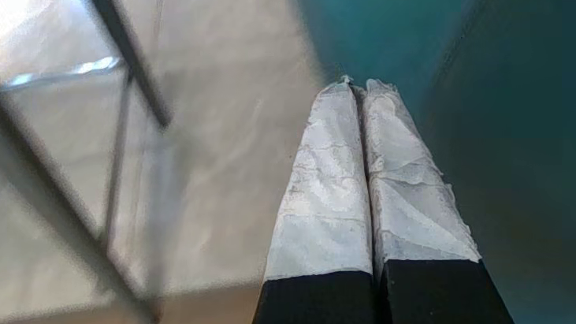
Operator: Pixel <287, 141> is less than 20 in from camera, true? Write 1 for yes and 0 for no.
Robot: 0
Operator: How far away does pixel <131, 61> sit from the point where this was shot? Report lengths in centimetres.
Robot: approx. 94.9 cm
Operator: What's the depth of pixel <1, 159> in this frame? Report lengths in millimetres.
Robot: approx. 511 mm
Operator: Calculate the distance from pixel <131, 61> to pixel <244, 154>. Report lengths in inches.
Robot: approx. 11.0 in
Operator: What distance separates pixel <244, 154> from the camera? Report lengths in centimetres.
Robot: approx. 104.1 cm
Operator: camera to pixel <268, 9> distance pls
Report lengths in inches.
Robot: approx. 52.8 in
